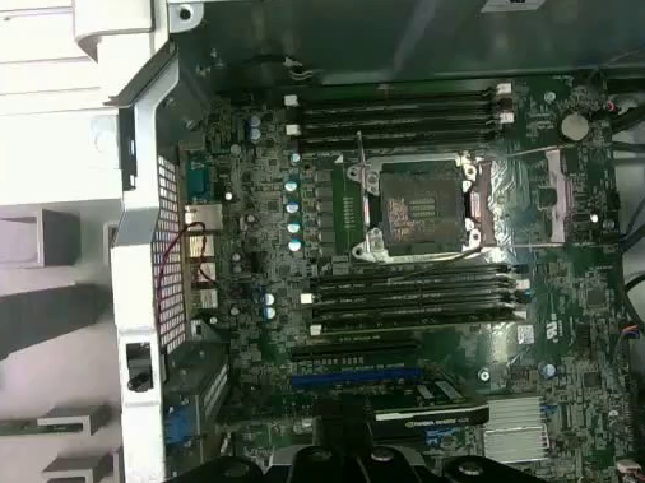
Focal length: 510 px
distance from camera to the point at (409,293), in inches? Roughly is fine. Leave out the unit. 14
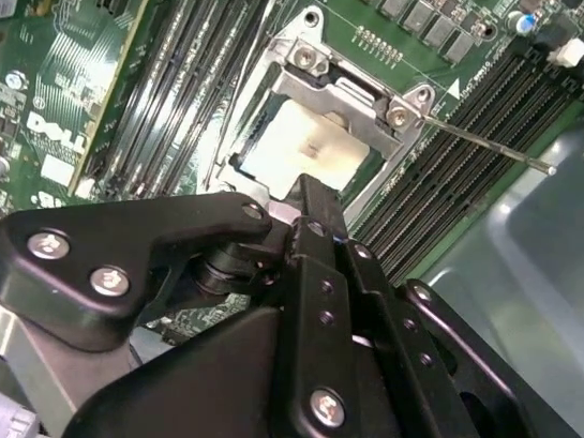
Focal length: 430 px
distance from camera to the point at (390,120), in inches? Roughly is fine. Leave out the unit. 7
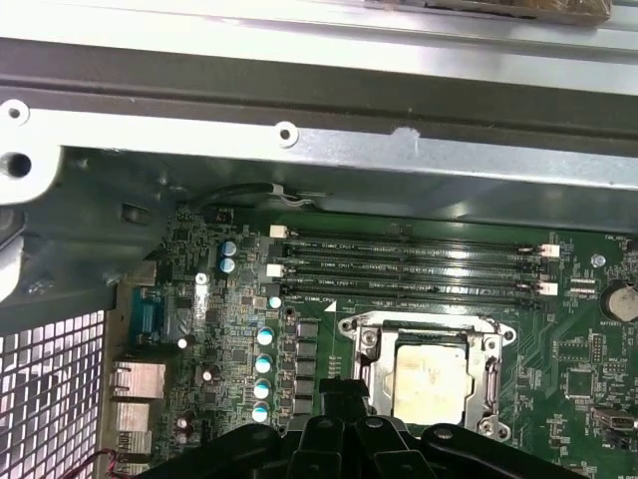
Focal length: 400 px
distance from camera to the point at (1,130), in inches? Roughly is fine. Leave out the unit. 3
